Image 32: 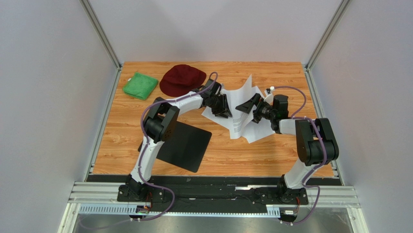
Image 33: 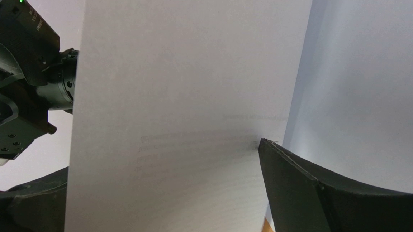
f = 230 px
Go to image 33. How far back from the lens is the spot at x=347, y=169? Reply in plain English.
Roughly 149 mm.
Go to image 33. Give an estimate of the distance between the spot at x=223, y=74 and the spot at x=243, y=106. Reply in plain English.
They're about 27 mm apart.
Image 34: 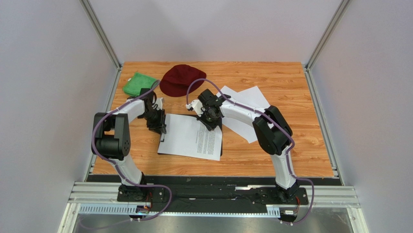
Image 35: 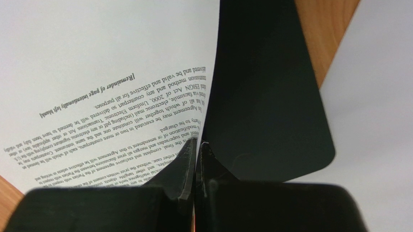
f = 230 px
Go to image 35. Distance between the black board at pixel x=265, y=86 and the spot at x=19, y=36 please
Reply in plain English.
~139 mm
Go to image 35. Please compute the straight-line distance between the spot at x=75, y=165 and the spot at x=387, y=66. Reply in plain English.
It's about 211 mm.
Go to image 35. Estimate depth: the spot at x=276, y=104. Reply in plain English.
The depth is 136 mm.
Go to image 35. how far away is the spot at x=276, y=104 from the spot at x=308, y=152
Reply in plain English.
Roughly 44 mm.
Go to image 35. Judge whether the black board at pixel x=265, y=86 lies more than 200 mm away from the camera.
No
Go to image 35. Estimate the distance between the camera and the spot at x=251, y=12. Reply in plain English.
Roughly 113 mm from the viewpoint.
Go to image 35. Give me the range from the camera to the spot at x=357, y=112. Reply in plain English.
146 mm, roughly.
